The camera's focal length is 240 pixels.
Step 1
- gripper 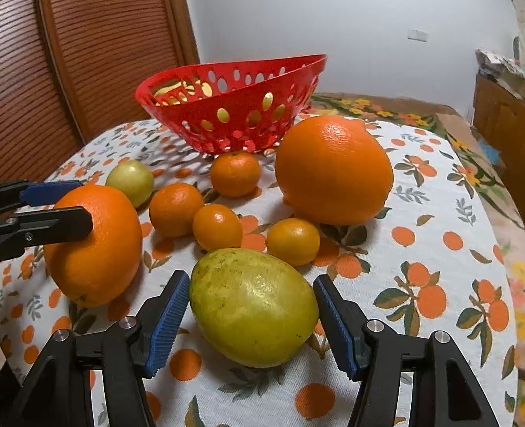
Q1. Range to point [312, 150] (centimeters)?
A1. 14.4 cm

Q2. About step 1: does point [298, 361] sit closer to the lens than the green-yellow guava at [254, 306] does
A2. No

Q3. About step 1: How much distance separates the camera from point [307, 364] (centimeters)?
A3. 11.2 cm

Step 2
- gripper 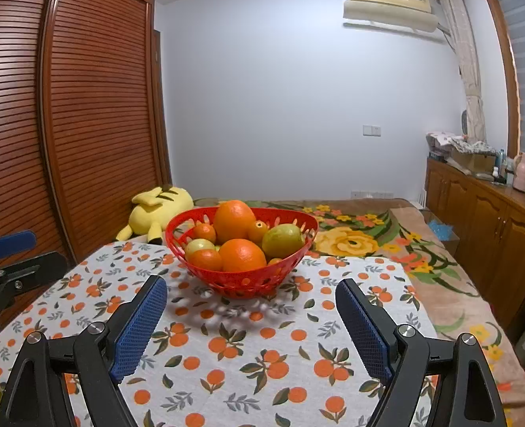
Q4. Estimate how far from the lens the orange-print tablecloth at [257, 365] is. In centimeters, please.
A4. 24.7 cm

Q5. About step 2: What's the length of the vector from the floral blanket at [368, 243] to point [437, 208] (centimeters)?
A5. 122.8 cm

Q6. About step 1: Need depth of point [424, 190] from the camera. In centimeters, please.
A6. 20.2 cm

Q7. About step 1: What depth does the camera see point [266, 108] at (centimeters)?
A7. 21.3 cm

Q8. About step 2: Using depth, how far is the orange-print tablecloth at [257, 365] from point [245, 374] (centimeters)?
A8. 2.0 cm

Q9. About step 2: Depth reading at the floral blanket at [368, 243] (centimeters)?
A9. 102.4 cm

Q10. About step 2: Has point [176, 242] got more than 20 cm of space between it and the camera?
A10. Yes

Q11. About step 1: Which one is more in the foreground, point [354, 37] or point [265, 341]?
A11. Point [265, 341]

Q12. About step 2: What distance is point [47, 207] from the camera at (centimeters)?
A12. 63.4 cm

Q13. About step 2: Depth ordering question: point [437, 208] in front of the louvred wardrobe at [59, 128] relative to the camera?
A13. No

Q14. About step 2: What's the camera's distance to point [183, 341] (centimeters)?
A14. 27.8 cm

